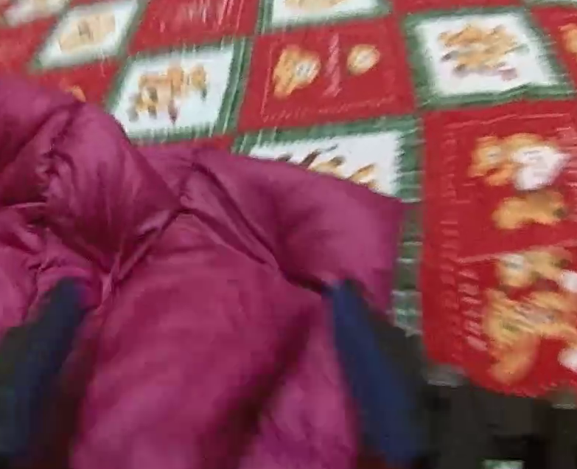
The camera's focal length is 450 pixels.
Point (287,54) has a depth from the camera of 24.7 cm.
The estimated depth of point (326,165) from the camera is 19.8 cm.
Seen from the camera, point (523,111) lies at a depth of 19.7 cm.
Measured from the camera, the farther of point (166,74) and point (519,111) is point (166,74).
